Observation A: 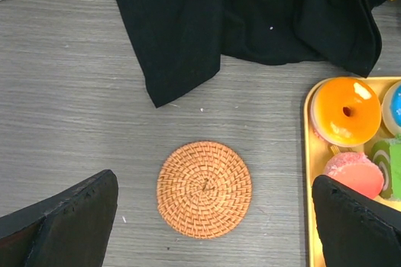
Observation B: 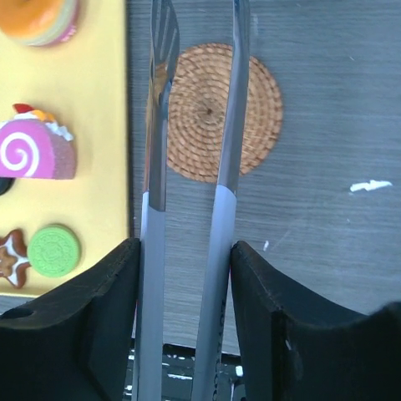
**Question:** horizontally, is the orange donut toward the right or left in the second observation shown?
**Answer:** left

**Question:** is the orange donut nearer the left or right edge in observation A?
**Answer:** right

